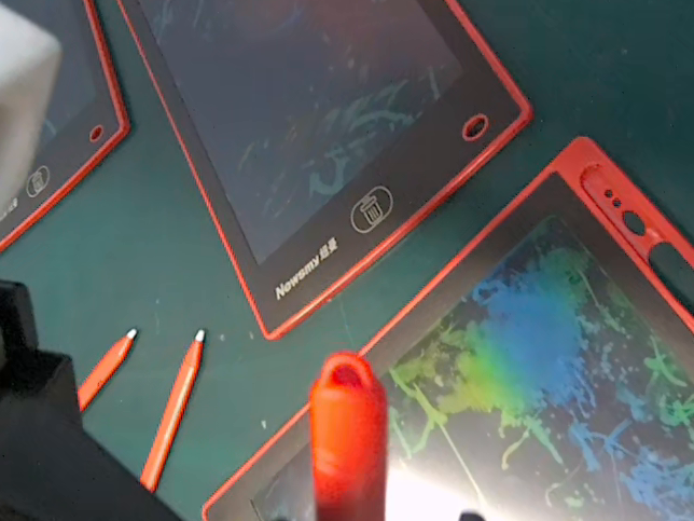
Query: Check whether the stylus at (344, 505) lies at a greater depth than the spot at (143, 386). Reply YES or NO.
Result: NO
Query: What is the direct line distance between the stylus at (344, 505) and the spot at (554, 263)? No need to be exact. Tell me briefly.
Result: About 0.17 metres.
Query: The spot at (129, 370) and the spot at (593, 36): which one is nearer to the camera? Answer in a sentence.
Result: The spot at (593, 36) is nearer the lens.
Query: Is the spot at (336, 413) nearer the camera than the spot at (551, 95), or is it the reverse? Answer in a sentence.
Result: The spot at (336, 413) is the nearer one.
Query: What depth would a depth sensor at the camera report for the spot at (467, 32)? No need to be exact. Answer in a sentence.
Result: I'd estimate 0.27 metres.
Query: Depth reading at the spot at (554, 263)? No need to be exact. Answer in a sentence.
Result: It's 0.25 metres away.
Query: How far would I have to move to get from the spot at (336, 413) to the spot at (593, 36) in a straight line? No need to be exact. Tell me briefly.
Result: Roughly 0.20 metres.
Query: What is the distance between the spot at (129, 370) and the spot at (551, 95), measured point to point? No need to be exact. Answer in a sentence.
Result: They're about 0.24 metres apart.
